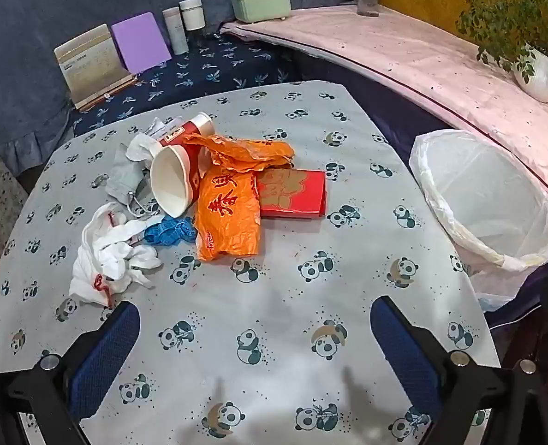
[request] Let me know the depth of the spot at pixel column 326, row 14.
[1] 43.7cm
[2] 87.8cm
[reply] 2
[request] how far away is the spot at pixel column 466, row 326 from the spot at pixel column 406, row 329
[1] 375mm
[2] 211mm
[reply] 2
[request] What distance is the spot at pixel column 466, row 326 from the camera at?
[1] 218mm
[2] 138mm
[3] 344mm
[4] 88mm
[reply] 1
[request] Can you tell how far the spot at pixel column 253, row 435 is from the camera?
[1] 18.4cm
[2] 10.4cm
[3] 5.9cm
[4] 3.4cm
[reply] 1
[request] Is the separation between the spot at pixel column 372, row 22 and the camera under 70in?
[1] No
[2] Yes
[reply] 2
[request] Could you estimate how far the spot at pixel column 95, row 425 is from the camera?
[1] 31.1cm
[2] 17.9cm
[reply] 2
